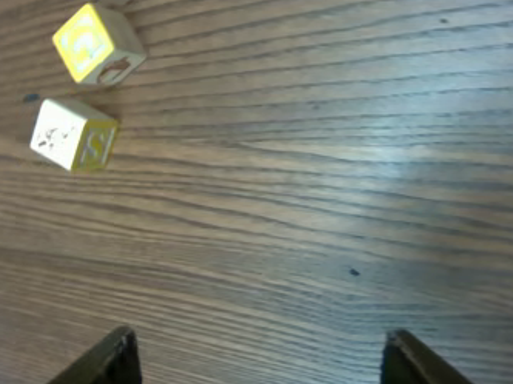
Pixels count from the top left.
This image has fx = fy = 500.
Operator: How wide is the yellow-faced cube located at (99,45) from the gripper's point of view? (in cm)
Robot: 4.0
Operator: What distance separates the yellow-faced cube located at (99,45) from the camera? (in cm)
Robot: 25.0
